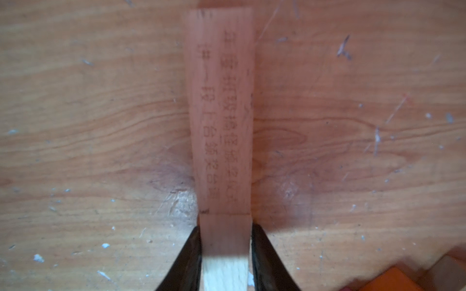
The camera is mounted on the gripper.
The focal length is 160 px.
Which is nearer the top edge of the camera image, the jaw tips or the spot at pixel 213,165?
The spot at pixel 213,165 is closer to the top edge than the jaw tips.

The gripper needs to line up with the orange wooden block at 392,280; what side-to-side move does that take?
About 0.098 m to the right.

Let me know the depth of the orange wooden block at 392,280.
Its depth is about 0.098 m.

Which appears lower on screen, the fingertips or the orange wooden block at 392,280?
In the image, the orange wooden block at 392,280 appears lower than the fingertips.

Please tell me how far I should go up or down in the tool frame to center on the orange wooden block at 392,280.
That's 0.026 m down, gripper frame.

